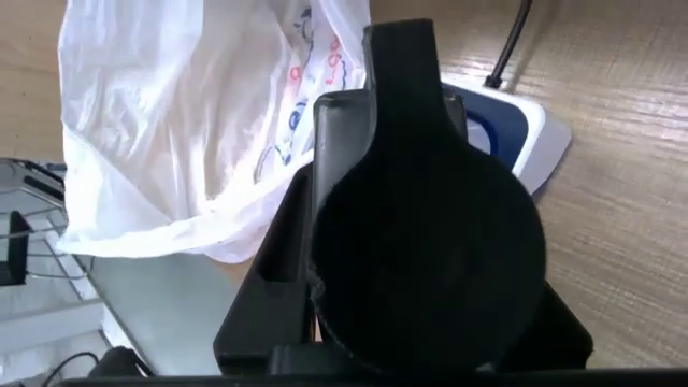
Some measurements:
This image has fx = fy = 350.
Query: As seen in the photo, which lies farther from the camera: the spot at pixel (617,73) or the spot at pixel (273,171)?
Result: The more distant is the spot at pixel (273,171).
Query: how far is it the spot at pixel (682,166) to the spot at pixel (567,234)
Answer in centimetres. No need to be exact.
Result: Around 5 centimetres, point to point.
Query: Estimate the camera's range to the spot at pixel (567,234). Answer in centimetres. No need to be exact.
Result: I'd say 17 centimetres.
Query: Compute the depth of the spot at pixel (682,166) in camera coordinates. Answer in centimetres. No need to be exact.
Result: The spot at pixel (682,166) sits about 14 centimetres away.
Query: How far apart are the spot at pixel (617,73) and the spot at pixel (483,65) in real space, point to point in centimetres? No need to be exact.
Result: Approximately 6 centimetres.
